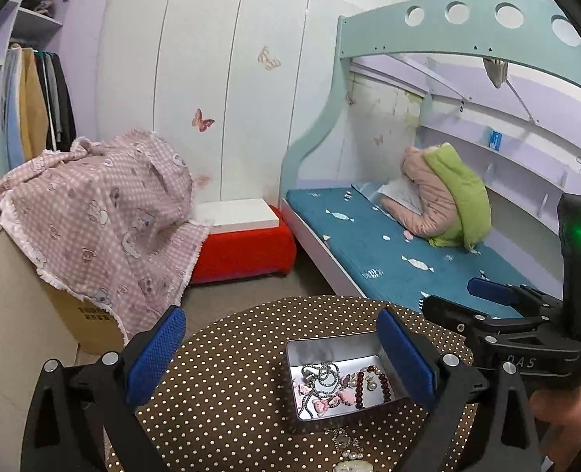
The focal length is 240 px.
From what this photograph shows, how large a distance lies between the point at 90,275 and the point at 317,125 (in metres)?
1.402

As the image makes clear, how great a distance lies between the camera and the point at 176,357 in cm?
25.9

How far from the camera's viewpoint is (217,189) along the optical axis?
138.8 cm

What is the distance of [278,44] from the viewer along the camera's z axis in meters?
1.045

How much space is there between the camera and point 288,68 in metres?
1.144

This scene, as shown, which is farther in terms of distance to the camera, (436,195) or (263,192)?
(263,192)

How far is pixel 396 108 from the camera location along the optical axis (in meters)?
1.510

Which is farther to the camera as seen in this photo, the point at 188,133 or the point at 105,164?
the point at 188,133

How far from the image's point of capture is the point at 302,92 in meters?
1.257

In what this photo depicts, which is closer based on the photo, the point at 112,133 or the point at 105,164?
the point at 105,164

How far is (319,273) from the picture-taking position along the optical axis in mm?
1548

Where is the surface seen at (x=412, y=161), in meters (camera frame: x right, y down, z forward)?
(0.729, -0.443, 1.271)

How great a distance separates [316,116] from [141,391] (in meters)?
1.543

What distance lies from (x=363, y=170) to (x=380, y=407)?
170.8 cm

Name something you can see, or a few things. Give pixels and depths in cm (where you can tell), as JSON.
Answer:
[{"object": "red stool", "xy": [244, 250], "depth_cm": 124.1}, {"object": "silver tin", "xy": [292, 347], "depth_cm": 24.5}, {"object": "pale stone", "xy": [352, 469]}, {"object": "round brown polka-dot table", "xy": [233, 380], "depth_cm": 24.9}, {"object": "pink checked cloth", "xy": [99, 223], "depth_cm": 50.5}]

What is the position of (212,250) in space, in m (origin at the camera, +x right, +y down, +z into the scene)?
(-0.389, 0.072, 1.161)

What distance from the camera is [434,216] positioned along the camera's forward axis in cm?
113.0

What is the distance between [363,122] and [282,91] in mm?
619
